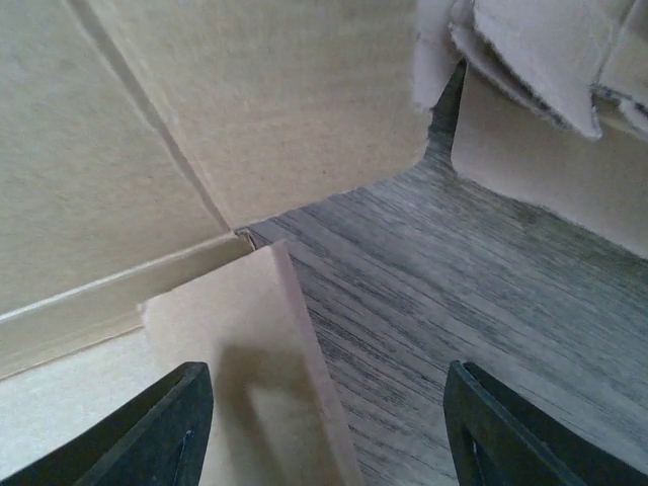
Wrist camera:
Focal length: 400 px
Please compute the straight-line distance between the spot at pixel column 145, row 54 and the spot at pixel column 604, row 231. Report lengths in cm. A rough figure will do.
roughly 15 centimeters
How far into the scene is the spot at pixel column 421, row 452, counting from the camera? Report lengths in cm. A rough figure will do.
The camera is 14 centimeters from the spot at pixel column 421, row 452.
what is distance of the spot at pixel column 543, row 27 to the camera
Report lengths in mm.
Roughly 155 millimeters.
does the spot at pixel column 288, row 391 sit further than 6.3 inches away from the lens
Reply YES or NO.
NO
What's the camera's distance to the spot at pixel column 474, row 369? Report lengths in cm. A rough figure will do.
I'd estimate 9 centimeters.
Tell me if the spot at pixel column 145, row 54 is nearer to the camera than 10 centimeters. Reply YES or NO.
YES
